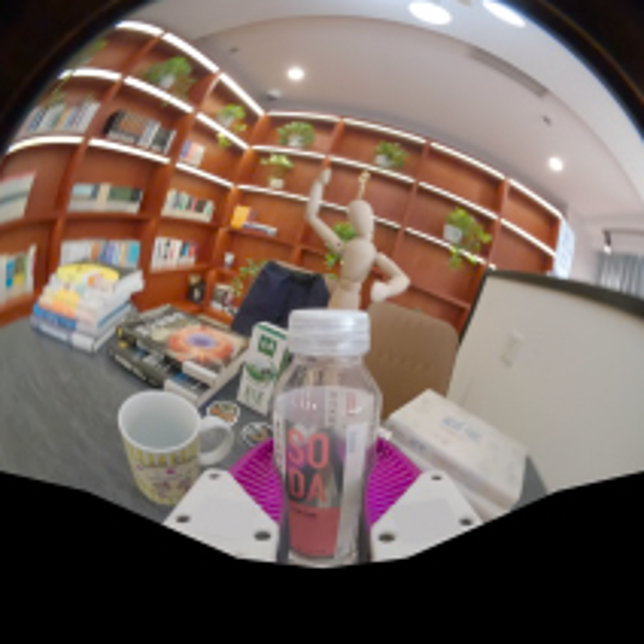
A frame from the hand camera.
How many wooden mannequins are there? There is one wooden mannequin.
Depth reading at point <259, 353>? 360mm
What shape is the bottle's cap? The cap is a short cylinder.
Point <153, 223> nearer to the lens than point <198, 335>? No
Judging from the image, how far is point <189, 426> from the green-and-white carton at <262, 366>? 158mm
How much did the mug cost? Can't tell from the photo.
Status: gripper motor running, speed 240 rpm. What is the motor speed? 240 rpm.
Roughly how far is point <208, 290> from the pale patterned ceramic mug at <162, 454> in the actual scene? 2629mm
